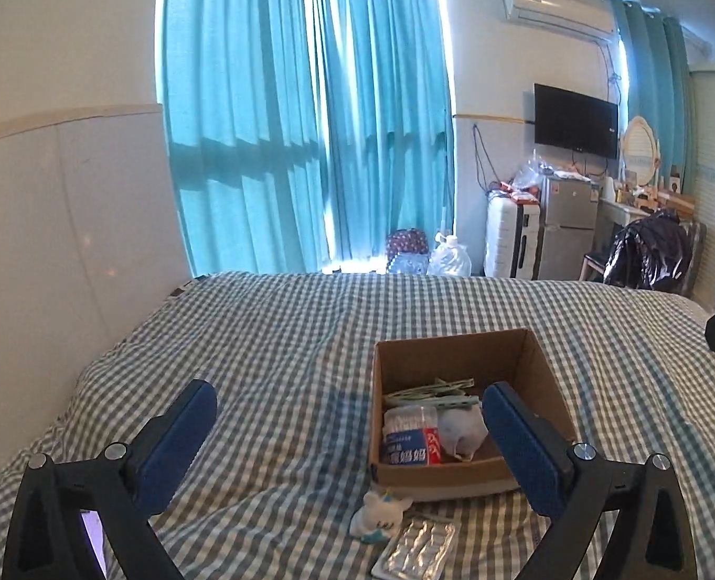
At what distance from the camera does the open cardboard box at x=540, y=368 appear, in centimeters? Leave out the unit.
35.9
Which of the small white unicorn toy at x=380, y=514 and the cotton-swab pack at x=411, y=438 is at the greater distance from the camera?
cotton-swab pack
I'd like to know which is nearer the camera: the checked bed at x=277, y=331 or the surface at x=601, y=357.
surface at x=601, y=357
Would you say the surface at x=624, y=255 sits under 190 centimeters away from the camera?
yes
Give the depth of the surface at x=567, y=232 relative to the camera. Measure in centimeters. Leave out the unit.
170.8
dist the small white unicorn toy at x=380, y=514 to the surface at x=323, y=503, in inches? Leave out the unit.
3.0
